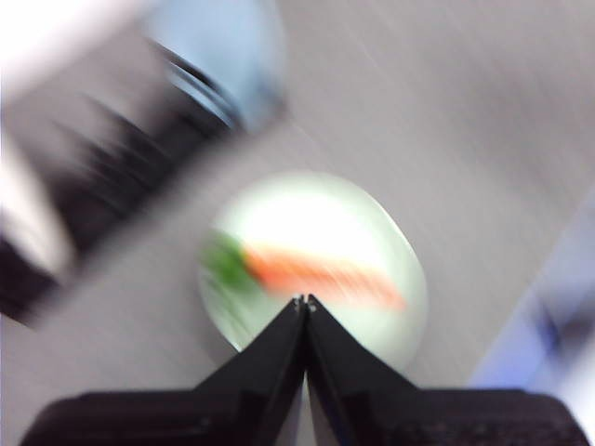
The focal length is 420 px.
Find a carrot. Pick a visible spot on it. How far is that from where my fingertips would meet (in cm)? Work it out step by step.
Where the fingertips would meet: pixel (304, 308), depth ≈ 13.3 cm
Carrot: pixel (285, 271), depth ≈ 45.5 cm
Ahead = object depth − fingertip depth = 45.5 − 13.3 = 32.2 cm
Right of the fingertips ≈ -2.0 cm
Down from the fingertips ≈ 2.5 cm
Straight-line distance = √(ahead² + right² + down²) = √(32.2² + (-2.0)² + 2.5²) = 32.4 cm
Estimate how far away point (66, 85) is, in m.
0.636
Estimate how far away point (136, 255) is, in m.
0.512
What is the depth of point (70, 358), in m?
0.456
